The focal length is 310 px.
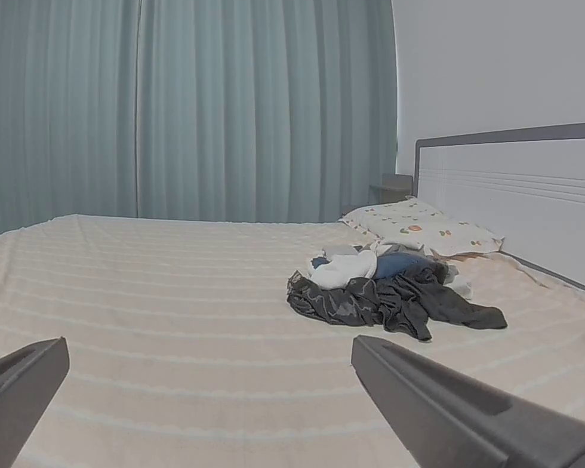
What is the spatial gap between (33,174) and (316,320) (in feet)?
7.247

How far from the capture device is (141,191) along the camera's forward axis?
1.827 meters

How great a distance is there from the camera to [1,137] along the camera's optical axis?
5.116ft

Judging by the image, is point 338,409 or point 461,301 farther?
point 461,301

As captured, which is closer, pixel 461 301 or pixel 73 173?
pixel 461 301

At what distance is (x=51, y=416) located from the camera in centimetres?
28.9

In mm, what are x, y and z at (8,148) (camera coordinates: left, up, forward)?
(2053, 587, 1591)

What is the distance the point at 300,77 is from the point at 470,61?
39.22 inches

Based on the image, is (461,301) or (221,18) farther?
(221,18)

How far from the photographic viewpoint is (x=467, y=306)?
68.0 cm

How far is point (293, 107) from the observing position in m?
1.846

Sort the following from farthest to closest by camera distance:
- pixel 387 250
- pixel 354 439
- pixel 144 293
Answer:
pixel 387 250 → pixel 144 293 → pixel 354 439

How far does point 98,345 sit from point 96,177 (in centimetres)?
170.6

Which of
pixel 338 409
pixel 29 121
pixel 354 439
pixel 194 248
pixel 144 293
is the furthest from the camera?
pixel 29 121

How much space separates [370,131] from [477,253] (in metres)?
1.152

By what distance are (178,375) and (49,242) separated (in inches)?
36.25

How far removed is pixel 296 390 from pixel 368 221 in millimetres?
1096

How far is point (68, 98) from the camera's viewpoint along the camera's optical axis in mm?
1595

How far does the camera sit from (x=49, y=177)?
1.700 m

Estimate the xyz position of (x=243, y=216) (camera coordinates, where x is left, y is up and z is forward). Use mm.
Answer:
(305, 110, 1957)

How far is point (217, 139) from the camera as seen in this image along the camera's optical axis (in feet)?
5.981

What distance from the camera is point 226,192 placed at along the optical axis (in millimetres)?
1908

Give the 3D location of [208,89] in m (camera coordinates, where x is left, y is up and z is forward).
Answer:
(0.492, 0.898, 1.740)
